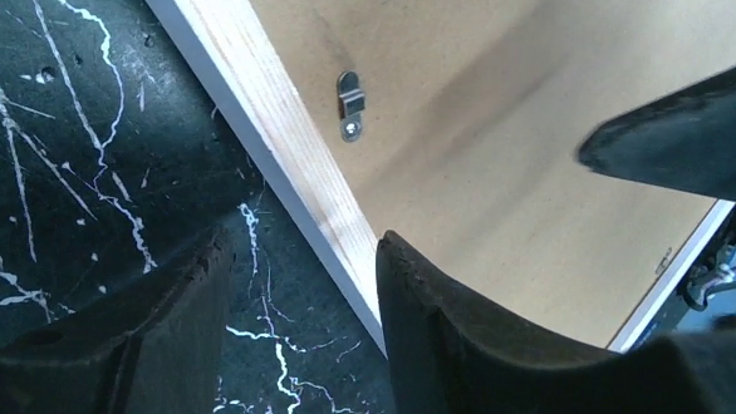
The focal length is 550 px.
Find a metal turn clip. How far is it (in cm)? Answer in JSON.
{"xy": [349, 103], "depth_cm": 16.3}
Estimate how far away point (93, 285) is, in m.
0.15
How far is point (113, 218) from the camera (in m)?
0.14
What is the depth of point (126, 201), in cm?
14.4
